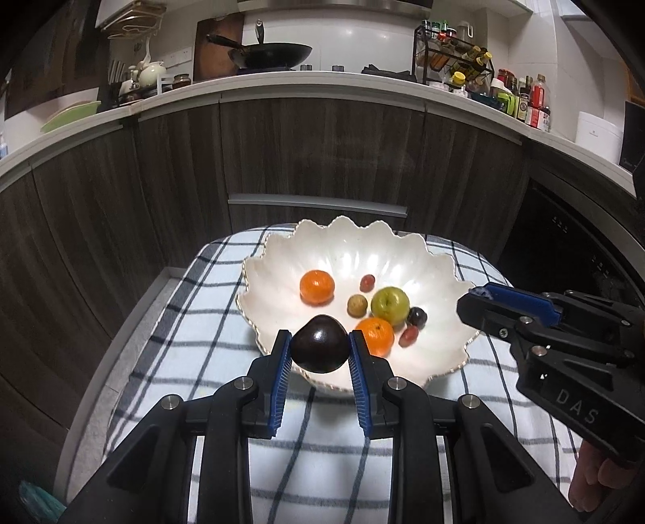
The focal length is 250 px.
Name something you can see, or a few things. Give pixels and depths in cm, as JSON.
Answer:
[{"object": "green apple", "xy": [390, 304], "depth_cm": 27.5}, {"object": "blue-and-white checked cloth", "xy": [193, 323], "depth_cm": 28.6}, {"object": "counter", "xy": [322, 85], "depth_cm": 51.5}, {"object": "white scalloped bowl", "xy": [277, 258], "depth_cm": 33.1}, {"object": "dark brown-purple fruit", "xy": [319, 348], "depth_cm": 10.5}]

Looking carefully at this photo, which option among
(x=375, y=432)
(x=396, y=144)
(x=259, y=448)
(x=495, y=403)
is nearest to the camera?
(x=375, y=432)

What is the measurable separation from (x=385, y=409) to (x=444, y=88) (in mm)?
1022

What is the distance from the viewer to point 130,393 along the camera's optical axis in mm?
192

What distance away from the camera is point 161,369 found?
22.8 cm

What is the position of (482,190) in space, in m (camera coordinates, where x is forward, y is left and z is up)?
(0.641, -0.528, 0.276)

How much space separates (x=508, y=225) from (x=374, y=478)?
2.868 feet

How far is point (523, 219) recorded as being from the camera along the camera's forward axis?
0.586 m

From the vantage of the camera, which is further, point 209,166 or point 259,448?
point 209,166

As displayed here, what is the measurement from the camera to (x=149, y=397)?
0.651ft

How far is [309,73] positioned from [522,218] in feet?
2.538

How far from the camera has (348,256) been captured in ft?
1.261

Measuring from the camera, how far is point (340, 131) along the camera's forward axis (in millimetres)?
601

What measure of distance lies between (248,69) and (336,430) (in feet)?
3.407

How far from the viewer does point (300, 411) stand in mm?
217

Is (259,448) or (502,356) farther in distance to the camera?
(502,356)

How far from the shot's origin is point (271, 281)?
0.311 meters

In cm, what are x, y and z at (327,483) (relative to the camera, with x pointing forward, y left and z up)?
(15.8, -0.6, -18.1)
